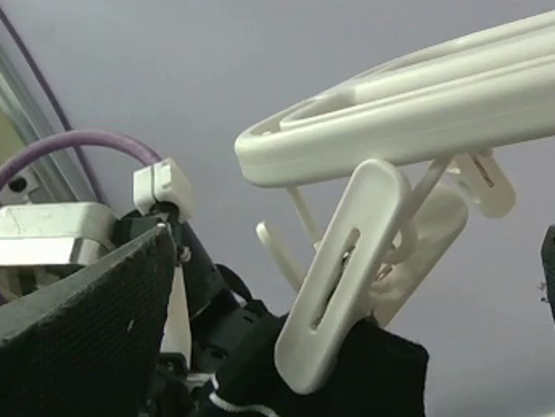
distance from camera to the point at (129, 314)? Answer: About 4.9 inches.
How far off is the point at (179, 113) from the point at (528, 242)? Answer: About 18.8 inches.
Tell me whether the point at (528, 242) is closer to the camera than the point at (65, 253). Answer yes or no. Answer: No.
Please tell me the depth of the point at (87, 355) as seen from the camera. Answer: About 4.2 inches.
What's the distance from my viewpoint to the point at (229, 313)? Answer: About 13.1 inches.
What is the depth value of the point at (179, 113)? Answer: About 32.8 inches.
How far is the point at (224, 330) from where the picture was taken? Answer: About 12.5 inches.
How far apart are the point at (129, 314) and the point at (65, 253) in real space, point to point? Answer: About 4.0 inches.
